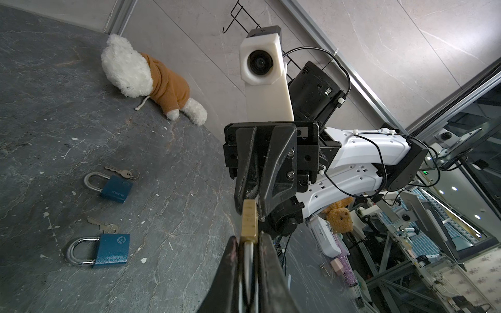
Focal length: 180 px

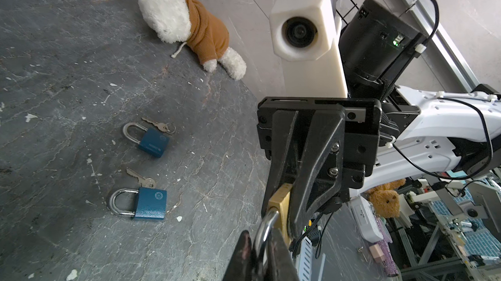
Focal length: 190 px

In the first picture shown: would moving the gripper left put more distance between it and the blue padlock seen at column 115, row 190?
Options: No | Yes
No
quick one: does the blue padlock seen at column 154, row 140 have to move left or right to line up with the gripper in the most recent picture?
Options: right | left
right
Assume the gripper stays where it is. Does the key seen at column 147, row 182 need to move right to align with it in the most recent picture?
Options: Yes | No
Yes
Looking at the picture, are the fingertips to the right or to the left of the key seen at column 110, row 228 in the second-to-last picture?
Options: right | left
right
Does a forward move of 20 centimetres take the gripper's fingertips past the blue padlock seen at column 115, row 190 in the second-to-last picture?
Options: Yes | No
Yes
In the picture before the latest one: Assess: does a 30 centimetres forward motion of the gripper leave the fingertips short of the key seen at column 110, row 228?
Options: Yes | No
No
